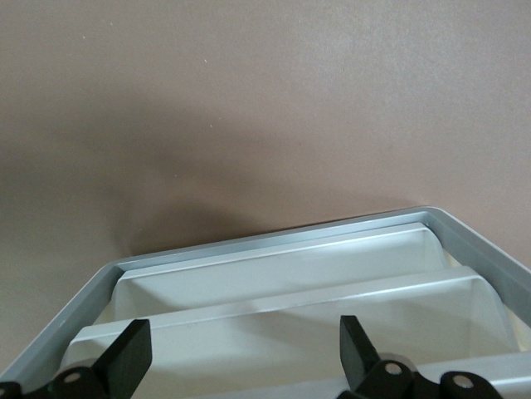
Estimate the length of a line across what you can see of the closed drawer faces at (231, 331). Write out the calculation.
Actual span: about 25.4 cm
Edges: (63, 359), (493, 290)
Apparent span = sqrt((493 - 63)^2 + (359 - 290)^2) = 436 px
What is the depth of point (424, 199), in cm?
25.9
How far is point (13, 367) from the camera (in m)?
0.17
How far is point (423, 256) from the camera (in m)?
0.25
